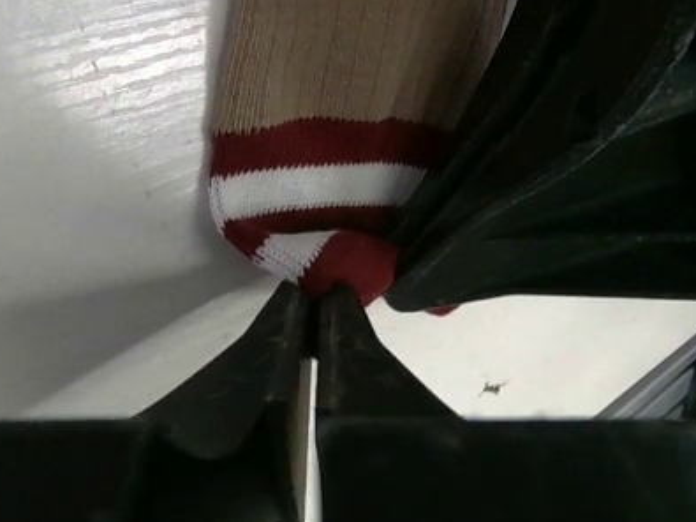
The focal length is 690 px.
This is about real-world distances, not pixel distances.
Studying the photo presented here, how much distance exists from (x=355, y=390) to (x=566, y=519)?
5.6cm

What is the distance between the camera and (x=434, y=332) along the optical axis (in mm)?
215

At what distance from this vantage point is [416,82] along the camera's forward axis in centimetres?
15.9

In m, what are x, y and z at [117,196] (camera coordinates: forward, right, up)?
(0.128, -0.043, 0.012)

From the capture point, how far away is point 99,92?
117 mm

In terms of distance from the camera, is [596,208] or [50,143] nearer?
[50,143]

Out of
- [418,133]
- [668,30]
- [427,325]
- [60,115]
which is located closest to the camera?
[668,30]

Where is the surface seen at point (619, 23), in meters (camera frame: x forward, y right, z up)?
(0.099, 0.040, 0.035)

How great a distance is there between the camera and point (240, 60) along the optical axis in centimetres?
13.1

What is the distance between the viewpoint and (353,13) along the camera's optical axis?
14.2 centimetres

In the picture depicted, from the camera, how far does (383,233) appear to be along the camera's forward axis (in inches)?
6.87

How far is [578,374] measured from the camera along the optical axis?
30.3 cm

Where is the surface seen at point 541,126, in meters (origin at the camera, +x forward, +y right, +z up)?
(0.122, 0.035, 0.024)

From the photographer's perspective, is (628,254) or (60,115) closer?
(60,115)

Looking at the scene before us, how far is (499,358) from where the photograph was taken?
0.250m

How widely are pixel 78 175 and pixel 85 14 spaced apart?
0.028 m

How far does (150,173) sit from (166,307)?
0.031 meters

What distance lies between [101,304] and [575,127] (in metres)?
0.095

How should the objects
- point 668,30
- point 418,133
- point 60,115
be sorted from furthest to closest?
point 418,133, point 60,115, point 668,30

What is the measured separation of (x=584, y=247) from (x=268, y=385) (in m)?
0.091

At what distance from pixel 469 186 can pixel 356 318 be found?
4.3 cm

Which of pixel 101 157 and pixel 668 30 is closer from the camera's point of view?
pixel 668 30

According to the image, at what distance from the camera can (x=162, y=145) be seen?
5.08 inches
